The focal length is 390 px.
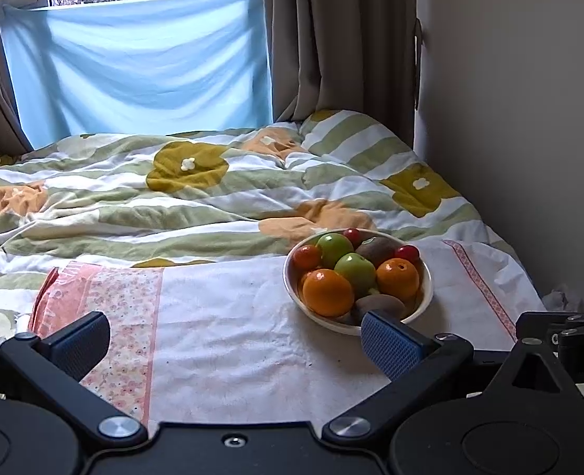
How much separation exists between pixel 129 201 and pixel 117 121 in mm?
732

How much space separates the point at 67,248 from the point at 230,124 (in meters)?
0.996

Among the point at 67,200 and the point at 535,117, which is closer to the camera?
the point at 535,117

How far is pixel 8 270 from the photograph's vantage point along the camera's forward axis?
2.671ft

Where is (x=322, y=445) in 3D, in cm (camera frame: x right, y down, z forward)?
(0.6, 3.6, 6.1)

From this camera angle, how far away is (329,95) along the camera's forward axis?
54.36 inches

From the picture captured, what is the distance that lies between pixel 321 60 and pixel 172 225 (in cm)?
80.5

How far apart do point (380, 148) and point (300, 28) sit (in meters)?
0.510

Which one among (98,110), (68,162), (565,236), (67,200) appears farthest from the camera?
(98,110)

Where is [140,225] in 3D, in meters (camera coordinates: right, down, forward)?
(-0.388, -0.029, 0.958)

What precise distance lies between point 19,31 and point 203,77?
878mm

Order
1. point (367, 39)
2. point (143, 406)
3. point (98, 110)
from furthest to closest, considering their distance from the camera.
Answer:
1. point (98, 110)
2. point (367, 39)
3. point (143, 406)

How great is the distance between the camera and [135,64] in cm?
145.1

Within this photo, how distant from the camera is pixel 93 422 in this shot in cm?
5.8

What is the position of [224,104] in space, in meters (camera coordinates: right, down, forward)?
(-0.285, -0.581, 1.633)

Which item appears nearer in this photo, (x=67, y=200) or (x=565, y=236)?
(x=565, y=236)

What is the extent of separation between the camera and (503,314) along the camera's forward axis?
486 millimetres

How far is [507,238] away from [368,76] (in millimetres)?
835

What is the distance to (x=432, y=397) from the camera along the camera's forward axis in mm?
79

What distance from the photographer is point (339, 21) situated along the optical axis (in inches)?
49.93

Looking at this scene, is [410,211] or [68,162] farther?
[68,162]

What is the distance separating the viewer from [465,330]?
18.36 inches

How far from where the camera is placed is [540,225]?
3.204ft
